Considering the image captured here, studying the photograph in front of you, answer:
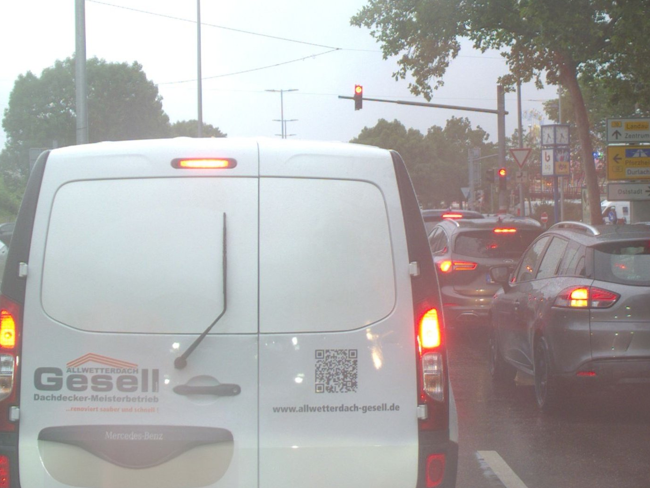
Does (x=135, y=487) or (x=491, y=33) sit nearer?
(x=135, y=487)

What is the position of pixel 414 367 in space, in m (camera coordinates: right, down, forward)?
(0.31, 0.43, 5.65)

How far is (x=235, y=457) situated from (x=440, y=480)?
28.6 inches

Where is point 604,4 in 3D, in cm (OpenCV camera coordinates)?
(767, -650, 4408)

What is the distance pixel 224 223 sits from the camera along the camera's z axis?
18.4ft

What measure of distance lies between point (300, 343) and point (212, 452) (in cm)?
48

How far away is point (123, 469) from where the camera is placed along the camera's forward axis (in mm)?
5558

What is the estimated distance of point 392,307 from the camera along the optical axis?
5.64 metres

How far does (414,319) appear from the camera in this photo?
18.4ft

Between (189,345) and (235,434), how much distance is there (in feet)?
1.13

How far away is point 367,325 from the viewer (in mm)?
5636

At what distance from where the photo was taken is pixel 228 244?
5.64 meters

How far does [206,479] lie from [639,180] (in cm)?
3932

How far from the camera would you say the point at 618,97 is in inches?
1716

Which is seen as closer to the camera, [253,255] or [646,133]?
[253,255]

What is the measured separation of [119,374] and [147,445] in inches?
10.3

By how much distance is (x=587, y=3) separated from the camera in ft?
118

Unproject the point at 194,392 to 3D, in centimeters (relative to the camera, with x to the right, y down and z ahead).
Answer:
(-45, 51, 559)

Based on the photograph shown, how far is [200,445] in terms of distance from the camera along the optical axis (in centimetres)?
556

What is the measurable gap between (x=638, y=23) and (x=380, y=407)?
34082 millimetres
